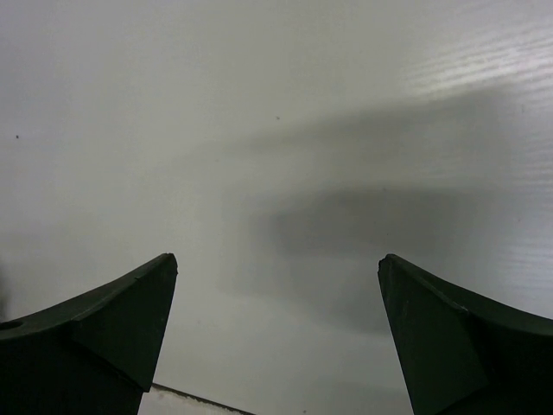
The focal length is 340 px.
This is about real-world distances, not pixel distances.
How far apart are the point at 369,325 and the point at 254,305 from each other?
0.282 feet

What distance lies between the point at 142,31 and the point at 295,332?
23.9 cm

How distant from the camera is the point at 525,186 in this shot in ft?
0.504

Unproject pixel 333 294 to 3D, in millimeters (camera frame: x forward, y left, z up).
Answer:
(217, -33, -53)

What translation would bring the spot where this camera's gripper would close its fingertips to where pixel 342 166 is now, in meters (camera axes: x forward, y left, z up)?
(0.044, -0.037, 0.047)

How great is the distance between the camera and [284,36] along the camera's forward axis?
0.190m

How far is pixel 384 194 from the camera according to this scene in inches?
7.32

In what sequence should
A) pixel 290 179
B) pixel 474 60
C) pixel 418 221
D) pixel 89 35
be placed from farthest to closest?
1. pixel 89 35
2. pixel 290 179
3. pixel 418 221
4. pixel 474 60

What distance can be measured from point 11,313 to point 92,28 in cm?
44.3

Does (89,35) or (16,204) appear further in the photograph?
(16,204)

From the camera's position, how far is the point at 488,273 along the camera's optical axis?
17.0 cm

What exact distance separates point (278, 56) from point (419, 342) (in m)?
0.164

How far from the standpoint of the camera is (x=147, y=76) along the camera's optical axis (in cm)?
24.6

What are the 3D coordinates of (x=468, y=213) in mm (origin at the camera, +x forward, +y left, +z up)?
(168, -92, -1)

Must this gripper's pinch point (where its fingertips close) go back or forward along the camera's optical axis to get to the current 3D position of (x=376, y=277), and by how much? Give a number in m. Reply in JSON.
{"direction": "forward", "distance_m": 0.052}

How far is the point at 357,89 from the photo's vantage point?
0.179 m

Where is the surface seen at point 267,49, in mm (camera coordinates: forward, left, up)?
(197, 9, 94)

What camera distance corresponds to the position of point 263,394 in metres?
0.273

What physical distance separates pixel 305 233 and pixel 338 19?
0.122m

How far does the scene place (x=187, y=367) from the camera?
1.032 feet

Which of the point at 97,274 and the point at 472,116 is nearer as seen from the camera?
the point at 472,116

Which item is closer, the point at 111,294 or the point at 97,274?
the point at 111,294

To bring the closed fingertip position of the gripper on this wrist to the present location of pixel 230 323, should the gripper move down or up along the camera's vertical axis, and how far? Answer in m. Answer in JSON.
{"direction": "down", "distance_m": 0.068}

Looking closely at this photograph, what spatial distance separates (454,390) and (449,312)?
2.0 centimetres

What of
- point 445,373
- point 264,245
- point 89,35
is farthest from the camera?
point 89,35

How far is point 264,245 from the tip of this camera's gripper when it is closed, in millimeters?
86

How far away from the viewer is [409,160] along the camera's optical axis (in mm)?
175
